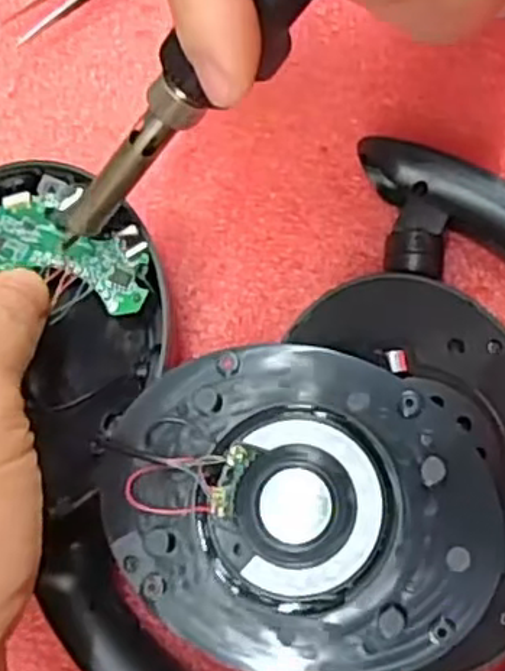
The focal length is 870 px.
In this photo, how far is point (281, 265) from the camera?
24.3cm

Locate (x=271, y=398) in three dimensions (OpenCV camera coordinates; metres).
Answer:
(0.004, 0.014, 0.198)

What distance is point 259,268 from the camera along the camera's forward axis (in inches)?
9.57

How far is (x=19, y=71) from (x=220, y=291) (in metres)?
0.09

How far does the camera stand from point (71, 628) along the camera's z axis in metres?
0.21

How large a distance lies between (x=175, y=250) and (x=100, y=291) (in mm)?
29

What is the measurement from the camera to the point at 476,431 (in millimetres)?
203

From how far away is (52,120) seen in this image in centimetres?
25.6

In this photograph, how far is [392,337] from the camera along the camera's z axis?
0.687 ft

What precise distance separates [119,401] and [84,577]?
4.5cm

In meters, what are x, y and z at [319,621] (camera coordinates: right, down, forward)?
(0.014, 0.060, 0.187)

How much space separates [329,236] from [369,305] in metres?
0.04

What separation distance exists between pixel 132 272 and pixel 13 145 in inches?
2.42

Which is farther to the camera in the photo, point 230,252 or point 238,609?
point 230,252

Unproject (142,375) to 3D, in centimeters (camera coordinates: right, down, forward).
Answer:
(-2.8, 1.0, 22.7)

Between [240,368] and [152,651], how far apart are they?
6.9cm

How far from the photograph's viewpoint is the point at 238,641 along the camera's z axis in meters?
0.19

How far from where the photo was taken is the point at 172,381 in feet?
0.67

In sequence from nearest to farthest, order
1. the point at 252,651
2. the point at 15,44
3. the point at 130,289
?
the point at 252,651 → the point at 130,289 → the point at 15,44

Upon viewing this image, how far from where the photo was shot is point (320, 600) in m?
0.19

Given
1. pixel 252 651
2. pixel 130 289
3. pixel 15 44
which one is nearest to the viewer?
pixel 252 651

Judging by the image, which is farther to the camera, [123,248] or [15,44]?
[15,44]

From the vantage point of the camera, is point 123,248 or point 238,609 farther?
point 123,248
